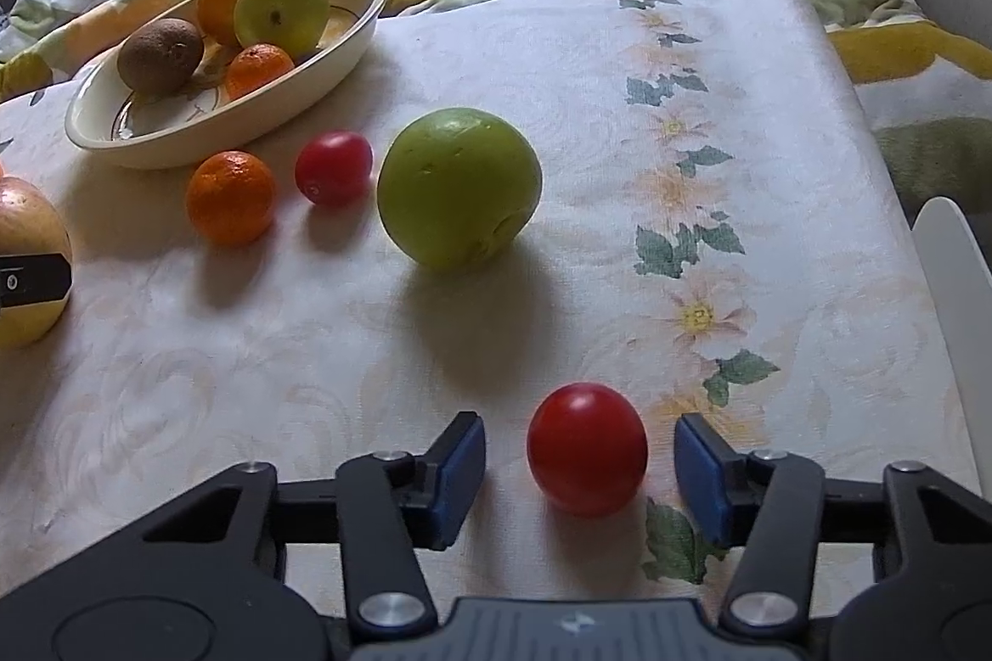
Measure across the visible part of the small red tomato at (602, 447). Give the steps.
Physical span: about 2.5 cm
Edge pixels: (528, 457), (647, 442)
Apparent span = sqrt((647 - 528)^2 + (457 - 442)^2) = 120 px
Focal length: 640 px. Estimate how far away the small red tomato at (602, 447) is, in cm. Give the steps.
Distance = focal length * physical span / apparent span = 640 * 2.5 / 120 = 13.3 cm
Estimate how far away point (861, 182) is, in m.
0.212
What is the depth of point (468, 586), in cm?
14.2
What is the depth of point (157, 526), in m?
0.067
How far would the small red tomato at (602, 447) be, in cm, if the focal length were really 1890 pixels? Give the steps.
Distance = focal length * physical span / apparent span = 1890 * 2.5 / 120 = 39.4 cm
